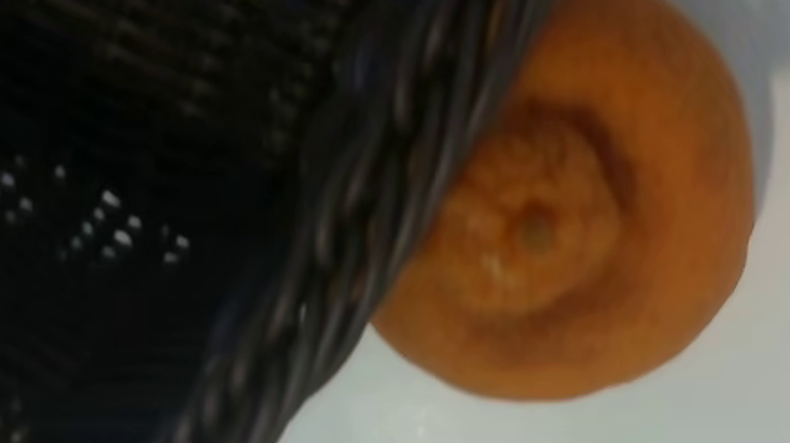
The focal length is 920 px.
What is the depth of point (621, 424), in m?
0.246
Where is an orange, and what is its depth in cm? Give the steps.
Location: (580, 197)
Opposite edges: (500, 396), (707, 41)
Size in the image = sqrt((707 - 500)^2 + (396 - 41)^2) = 411 px
Actual size: about 9.0 cm
Distance from the camera = focal length * actual size / size in the image = 920 * 9.0 / 411 = 20.1 cm
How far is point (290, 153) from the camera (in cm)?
23.7
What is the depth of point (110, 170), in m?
0.244
